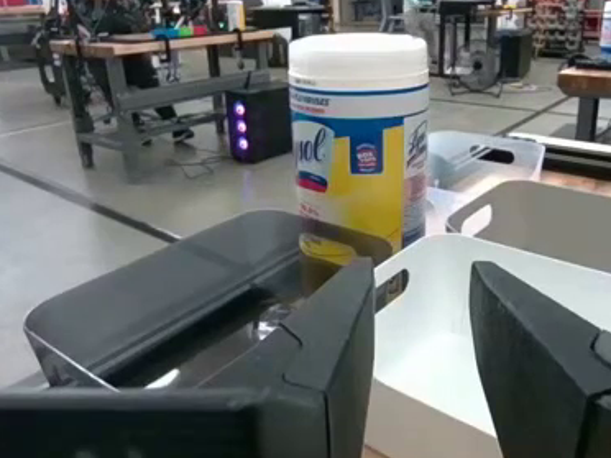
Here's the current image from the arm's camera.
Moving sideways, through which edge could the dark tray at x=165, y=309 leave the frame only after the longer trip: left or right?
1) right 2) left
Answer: 1)
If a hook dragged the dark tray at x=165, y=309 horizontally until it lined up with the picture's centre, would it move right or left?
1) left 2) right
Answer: 2)
